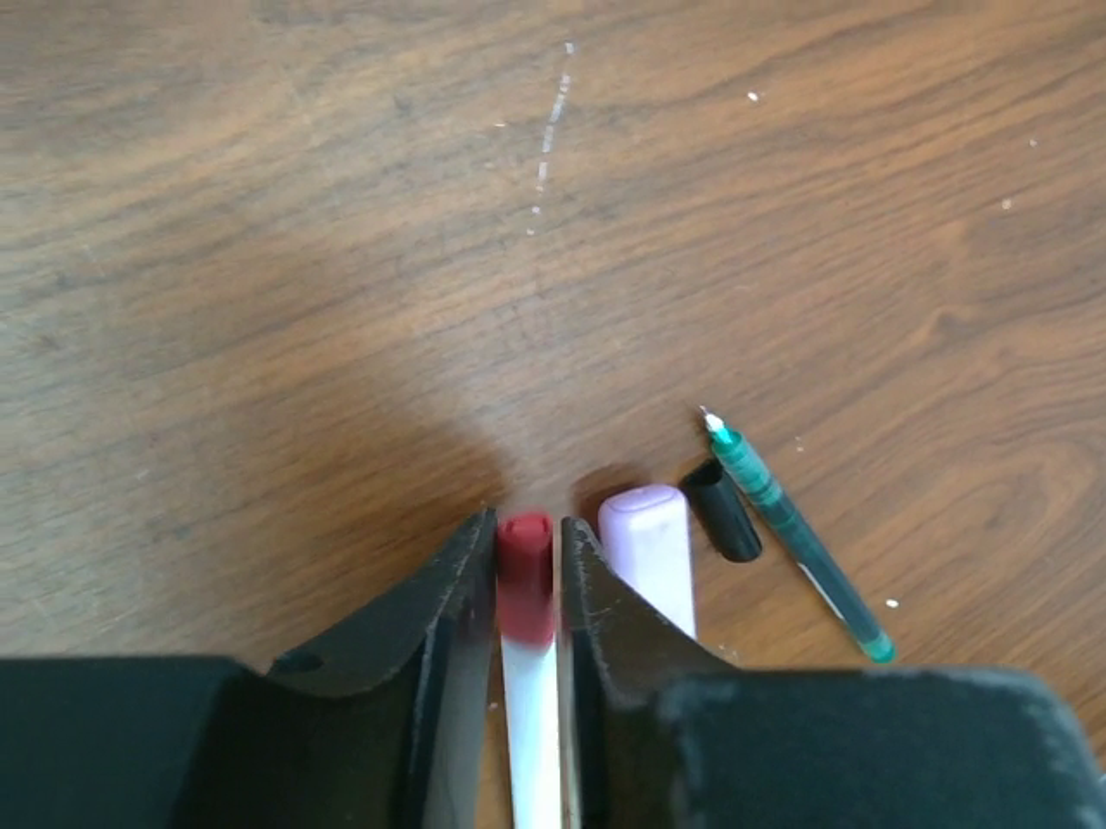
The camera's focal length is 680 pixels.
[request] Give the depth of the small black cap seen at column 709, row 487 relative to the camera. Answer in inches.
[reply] 7.3
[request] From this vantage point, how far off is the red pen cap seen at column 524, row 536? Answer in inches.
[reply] 5.5
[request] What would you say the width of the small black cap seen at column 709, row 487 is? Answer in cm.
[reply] 1.2
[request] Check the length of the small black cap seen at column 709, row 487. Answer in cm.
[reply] 3.1
